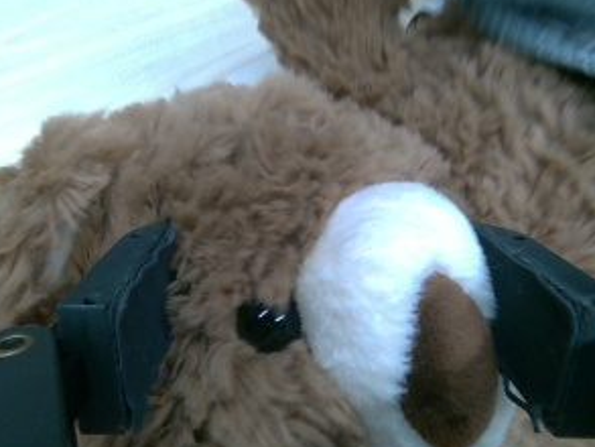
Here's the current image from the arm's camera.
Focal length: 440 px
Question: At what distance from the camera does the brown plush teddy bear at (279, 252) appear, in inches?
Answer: Approximately 4.5 in.

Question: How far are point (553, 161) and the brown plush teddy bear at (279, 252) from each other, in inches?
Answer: Approximately 5.0 in.

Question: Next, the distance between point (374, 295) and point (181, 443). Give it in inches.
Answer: About 2.0 in apart.

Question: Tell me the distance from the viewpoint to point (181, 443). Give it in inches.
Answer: I'd estimate 3.5 in.

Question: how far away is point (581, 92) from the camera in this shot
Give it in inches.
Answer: I'd say 7.3 in.

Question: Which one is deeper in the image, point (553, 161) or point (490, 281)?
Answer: Point (553, 161) is deeper.

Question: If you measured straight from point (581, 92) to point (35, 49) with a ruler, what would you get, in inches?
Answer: ~9.7 in

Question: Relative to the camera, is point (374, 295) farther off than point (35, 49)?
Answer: No

